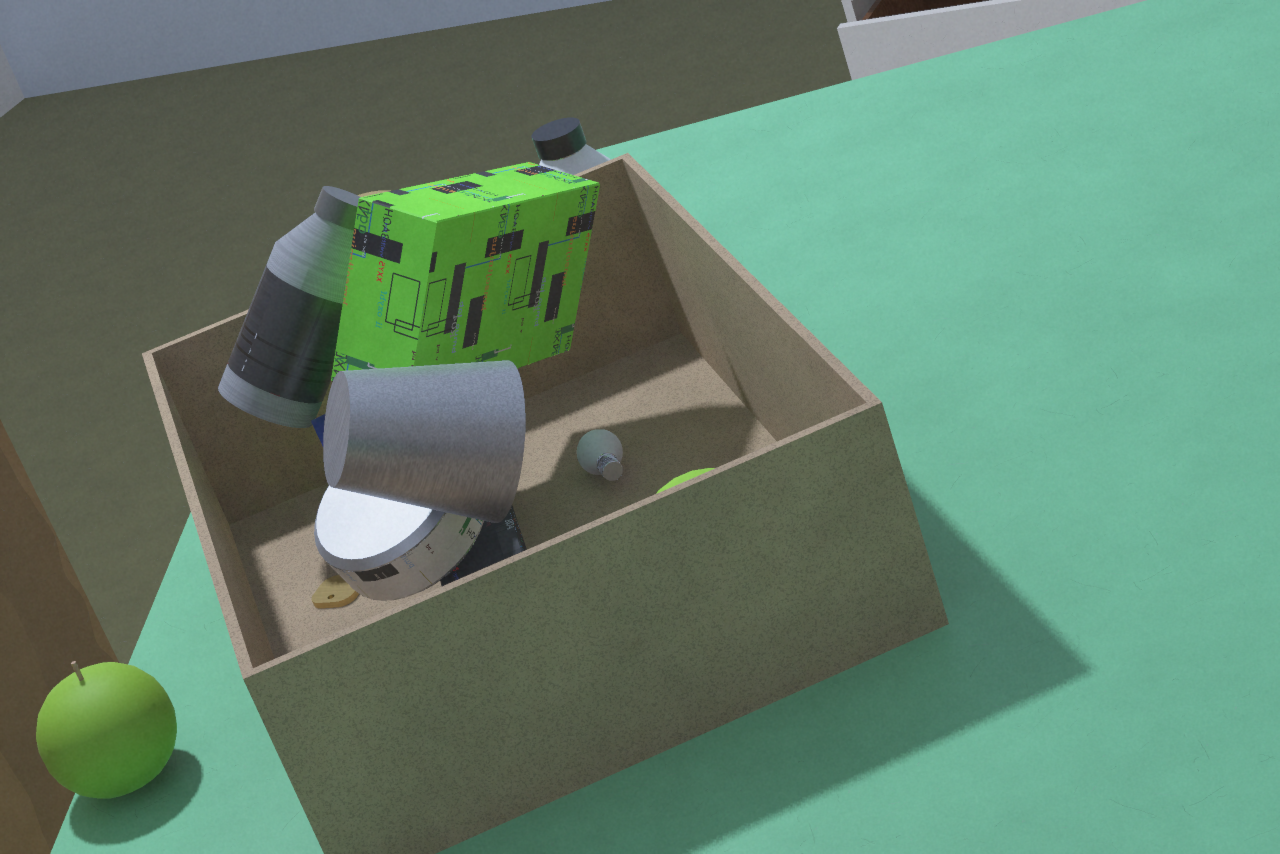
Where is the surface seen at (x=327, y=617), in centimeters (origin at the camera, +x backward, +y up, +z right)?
(-133.2, -10.1, -16.6)

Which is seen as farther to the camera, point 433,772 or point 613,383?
point 613,383

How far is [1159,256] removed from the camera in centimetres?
140.4

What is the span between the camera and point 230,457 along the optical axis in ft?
4.753

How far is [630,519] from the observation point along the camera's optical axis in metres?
1.086

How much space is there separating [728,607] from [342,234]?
0.344 metres

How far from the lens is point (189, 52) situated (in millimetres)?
5068

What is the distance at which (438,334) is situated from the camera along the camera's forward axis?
126.3 cm

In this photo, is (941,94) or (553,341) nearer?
(553,341)

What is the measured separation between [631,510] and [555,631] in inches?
2.50

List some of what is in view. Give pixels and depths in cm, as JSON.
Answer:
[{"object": "box", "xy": [467, 270], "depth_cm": 127.0}, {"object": "bottle", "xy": [295, 318], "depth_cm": 133.0}]

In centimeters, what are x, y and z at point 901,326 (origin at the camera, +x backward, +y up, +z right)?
(-142.7, 5.7, 14.8)

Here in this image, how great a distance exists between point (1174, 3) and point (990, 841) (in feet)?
2.865

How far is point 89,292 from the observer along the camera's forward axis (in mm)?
4148

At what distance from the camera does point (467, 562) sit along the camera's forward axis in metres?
1.247

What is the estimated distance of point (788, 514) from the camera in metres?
1.108

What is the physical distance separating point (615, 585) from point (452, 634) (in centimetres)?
7.4

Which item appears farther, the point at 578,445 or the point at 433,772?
the point at 578,445
